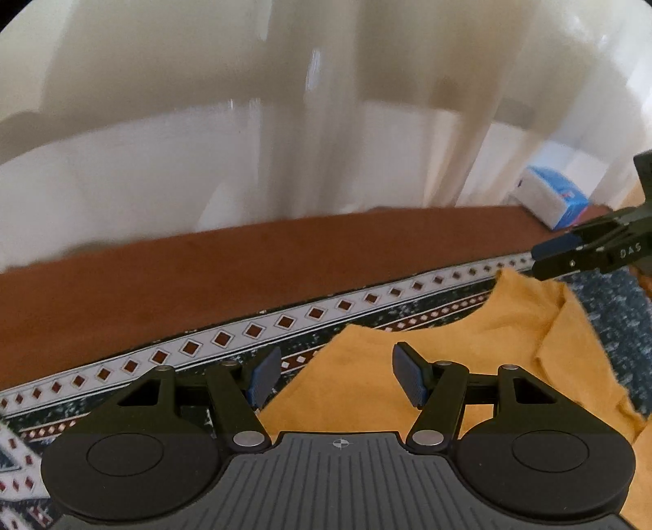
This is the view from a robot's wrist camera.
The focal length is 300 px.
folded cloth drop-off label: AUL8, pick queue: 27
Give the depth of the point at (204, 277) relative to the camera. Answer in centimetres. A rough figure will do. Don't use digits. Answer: Twenty-two centimetres
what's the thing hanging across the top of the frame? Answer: a sheer, pale curtain
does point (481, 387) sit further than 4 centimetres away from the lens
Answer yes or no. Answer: Yes
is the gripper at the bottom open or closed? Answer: open
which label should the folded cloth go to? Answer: The folded cloth should go to AUL8.
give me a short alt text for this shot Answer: Robot gripper over yellow cloth on patterned rug
